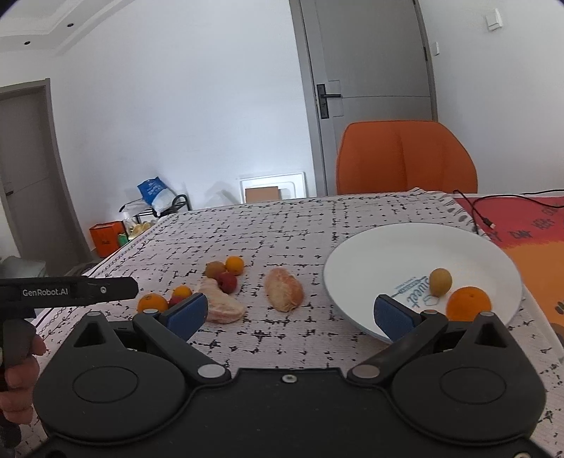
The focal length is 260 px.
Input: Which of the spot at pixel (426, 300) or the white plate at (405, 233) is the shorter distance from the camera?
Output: The spot at pixel (426, 300).
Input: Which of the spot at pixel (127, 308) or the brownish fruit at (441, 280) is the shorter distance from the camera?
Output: The brownish fruit at (441, 280).
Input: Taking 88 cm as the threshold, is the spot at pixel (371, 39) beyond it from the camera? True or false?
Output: True.
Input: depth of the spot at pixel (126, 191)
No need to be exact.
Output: Around 81 in.
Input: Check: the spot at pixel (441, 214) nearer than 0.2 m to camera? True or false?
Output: False.
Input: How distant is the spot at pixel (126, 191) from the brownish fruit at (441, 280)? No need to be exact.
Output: Around 98 in.
